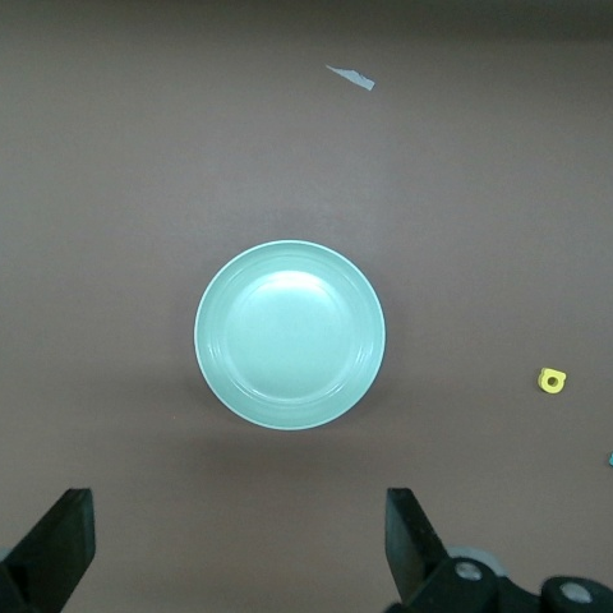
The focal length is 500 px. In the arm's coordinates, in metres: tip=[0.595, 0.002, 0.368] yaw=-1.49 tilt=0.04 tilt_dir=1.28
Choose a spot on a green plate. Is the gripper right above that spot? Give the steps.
Green plate: pixel (290, 335)
Going straight down, the gripper lands at: (275, 344)
Error right in the picture ≈ 0.017 m
Error up in the picture ≈ 0.010 m
Picture right, in the arm's axes = (cos(yaw), sin(yaw)) = (cos(-1.49), sin(-1.49)) = (0.081, -0.997)
Picture up, in the arm's axes = (-sin(yaw), cos(yaw)) = (0.997, 0.081)
Move = error right * picture right + error up * picture up = 0.017 * (0.081, -0.997) + 0.010 * (0.997, 0.081) = (0.011, -0.016) m
New position = tip + move = (0.595, 0.002) + (0.011, -0.016) = (0.606, -0.014) m
Distance to move = sqrt(0.011^2 + (-0.016)^2) = 0.019 m
Lined up (within 0.02 m)? 0.019 < 0.02, so yes
